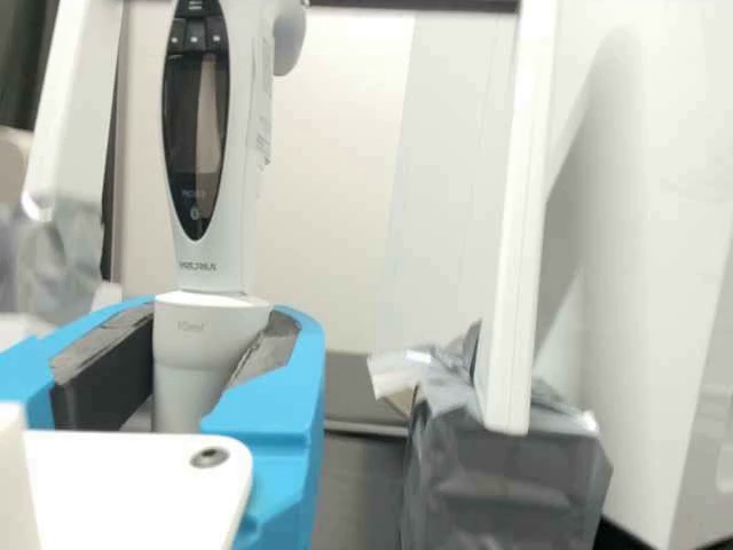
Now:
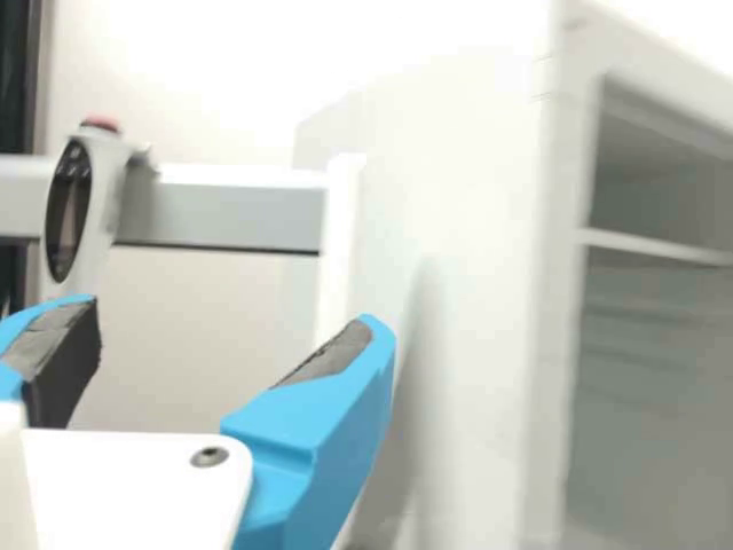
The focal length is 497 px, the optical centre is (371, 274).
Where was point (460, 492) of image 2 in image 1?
[646, 257]
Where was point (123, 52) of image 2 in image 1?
out of view
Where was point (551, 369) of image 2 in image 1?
out of view
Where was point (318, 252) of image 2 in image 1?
[516, 8]
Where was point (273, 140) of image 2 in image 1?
[354, 31]
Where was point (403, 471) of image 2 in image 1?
[563, 263]
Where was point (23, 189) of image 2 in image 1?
out of view
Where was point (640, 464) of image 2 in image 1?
out of view
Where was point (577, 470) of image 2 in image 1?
hidden
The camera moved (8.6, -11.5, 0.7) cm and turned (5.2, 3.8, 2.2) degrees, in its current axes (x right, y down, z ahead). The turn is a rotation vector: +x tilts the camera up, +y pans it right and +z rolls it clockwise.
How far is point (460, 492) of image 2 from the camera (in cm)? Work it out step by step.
Match in image 1: (646, 257)
Lens distortion: small
With the camera's turn undone = (646, 257) rotated by (-5.2, -3.8, -2.2) degrees = (604, 292)
Shift in y = 292 − 492 = -200 px
Pixels from centre = 292 − 274 = 18 px
Depth = (focal length × move down − pixels from centre × move ahead) / shift = (497 × (-11.5) − 18 × 0.7) / (-200) = (-5715.5 − 12.6) / (-200) = -5728.1 / (-200) = 28.6 cm
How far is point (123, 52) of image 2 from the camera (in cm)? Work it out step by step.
Match in image 1: out of view, so can't triangulate
Depth ≈ 108.9 cm
